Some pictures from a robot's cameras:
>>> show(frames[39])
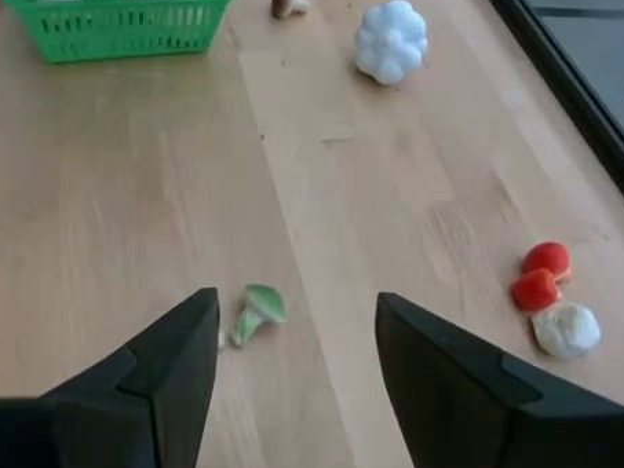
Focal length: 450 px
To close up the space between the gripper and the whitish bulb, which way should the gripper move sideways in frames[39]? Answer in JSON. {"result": "right"}
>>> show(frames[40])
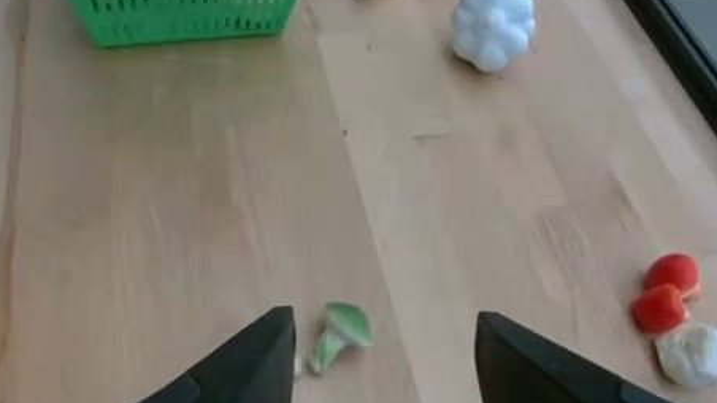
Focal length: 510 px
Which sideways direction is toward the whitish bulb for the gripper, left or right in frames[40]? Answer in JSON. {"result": "right"}
